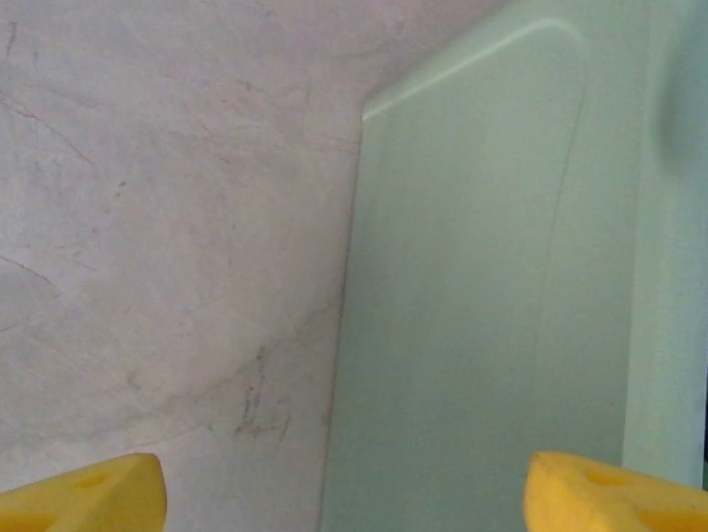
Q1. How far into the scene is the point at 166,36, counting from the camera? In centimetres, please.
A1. 25 centimetres.

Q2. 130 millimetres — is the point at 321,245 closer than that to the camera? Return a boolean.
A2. False

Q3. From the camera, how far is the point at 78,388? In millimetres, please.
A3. 218 millimetres.

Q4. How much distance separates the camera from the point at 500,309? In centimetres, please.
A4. 19 centimetres.

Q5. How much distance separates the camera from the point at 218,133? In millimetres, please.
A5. 258 millimetres.

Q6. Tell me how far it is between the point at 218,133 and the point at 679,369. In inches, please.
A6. 8 inches.

